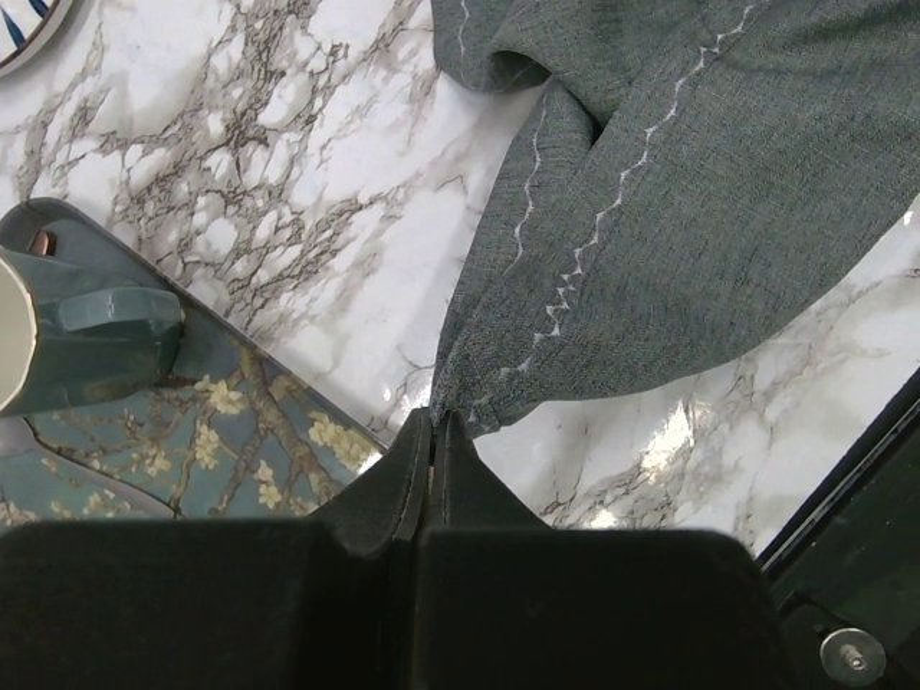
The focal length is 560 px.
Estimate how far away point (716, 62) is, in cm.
24.6
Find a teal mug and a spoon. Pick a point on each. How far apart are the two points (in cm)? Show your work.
Teal mug: at (88, 337), depth: about 26.4 cm
Spoon: at (17, 437), depth: about 37.2 cm
Difference in the image plane: about 13.6 cm
Depth difference = 37.2 - 26.4 = 10.8 cm
Straight-line distance = sqrt(difference in the image plane^2 + depth difference^2) = sqrt(13.6^2 + 10.8^2) = 17.4 cm
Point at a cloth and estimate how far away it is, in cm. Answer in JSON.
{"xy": [710, 158], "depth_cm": 24.1}
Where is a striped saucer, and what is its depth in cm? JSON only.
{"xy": [23, 35], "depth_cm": 35.6}
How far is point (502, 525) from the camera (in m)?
0.075
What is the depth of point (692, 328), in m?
0.233
